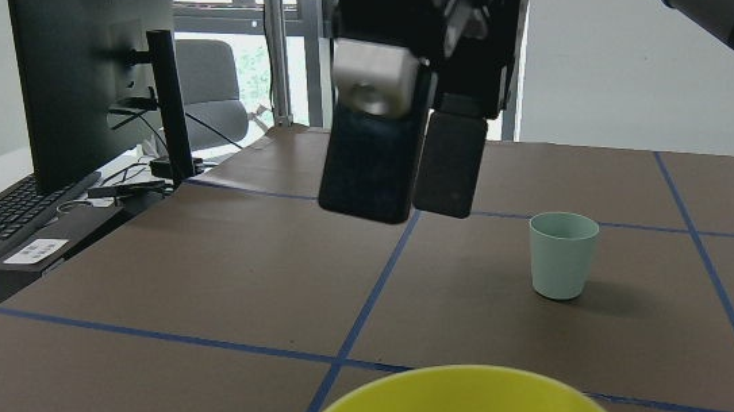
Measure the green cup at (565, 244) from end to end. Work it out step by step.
Real size ≈ 10.4 cm
Endpoints: (565, 212), (565, 299)
Apparent size = 299 - 212 = 87 px
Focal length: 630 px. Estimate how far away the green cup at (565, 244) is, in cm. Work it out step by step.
Depth = focal length * real size / apparent size = 630 * 10.4 / 87 = 75.3 cm
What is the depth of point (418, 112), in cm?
13.4
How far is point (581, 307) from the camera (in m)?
0.71
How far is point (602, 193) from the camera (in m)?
1.04
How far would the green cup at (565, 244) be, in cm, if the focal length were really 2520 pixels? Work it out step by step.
Depth = focal length * real size / apparent size = 2520 * 10.4 / 87 = 301.2 cm
